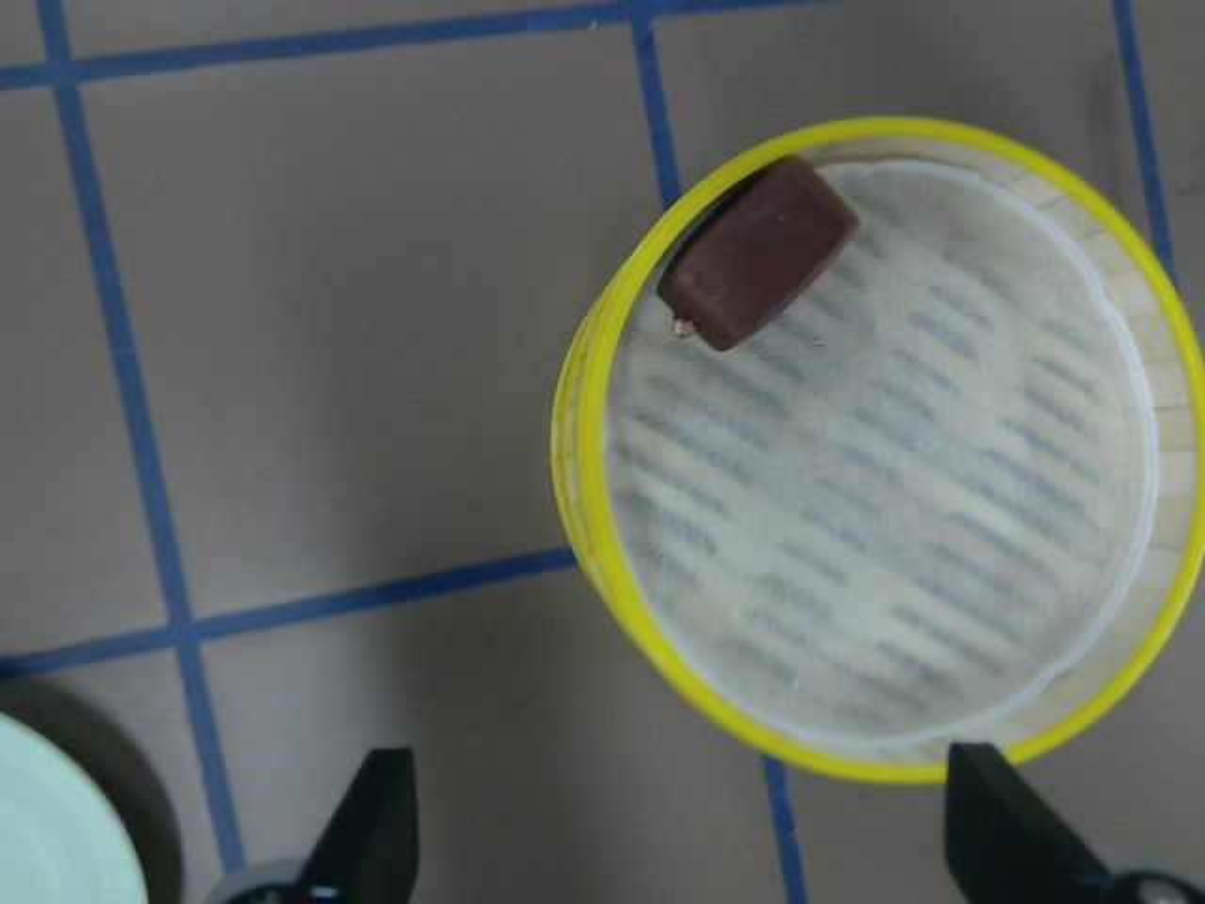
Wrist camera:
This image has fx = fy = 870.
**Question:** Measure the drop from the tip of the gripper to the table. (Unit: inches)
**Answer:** 9.1 in

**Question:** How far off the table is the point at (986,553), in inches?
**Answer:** 3.4 in

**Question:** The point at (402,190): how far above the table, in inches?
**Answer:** 0.0 in

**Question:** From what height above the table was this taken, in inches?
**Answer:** 15.3 in

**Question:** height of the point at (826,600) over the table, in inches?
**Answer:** 3.4 in

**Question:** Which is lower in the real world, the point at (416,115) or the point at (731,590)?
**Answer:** the point at (416,115)

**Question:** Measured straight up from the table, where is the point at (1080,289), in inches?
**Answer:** 3.8 in

